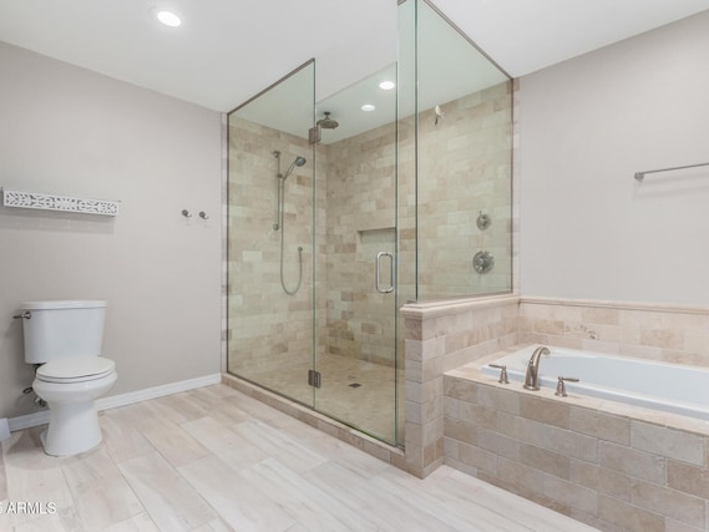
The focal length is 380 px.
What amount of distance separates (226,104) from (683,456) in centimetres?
355

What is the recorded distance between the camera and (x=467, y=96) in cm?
258

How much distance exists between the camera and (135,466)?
1.96m

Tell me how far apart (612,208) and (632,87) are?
0.72m

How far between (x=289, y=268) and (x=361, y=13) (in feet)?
6.09

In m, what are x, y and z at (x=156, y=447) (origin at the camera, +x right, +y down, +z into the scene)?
(-1.10, 1.01, 2.16)

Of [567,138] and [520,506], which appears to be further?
[567,138]

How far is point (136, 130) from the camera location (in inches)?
113

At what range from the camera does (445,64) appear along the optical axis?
230 centimetres

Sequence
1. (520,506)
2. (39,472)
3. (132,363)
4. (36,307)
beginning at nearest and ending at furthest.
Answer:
1. (520,506)
2. (39,472)
3. (36,307)
4. (132,363)

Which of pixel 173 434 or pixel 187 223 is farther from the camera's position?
pixel 187 223

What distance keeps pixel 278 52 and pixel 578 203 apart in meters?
2.19

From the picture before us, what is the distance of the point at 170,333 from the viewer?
3.03 metres

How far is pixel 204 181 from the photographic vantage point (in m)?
3.23

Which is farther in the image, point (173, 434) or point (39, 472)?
point (173, 434)

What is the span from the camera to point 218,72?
2.73 metres

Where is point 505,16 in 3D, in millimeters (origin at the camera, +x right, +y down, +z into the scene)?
(834, -1375, 2082)

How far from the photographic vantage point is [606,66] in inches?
91.7

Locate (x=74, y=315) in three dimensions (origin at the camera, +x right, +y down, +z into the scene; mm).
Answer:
(-1716, 306, 2398)

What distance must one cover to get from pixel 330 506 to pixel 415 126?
77.3 inches

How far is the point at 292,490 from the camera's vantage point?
5.73 feet

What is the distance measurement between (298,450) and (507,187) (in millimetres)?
2220

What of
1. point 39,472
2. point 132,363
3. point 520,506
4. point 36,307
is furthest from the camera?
point 132,363
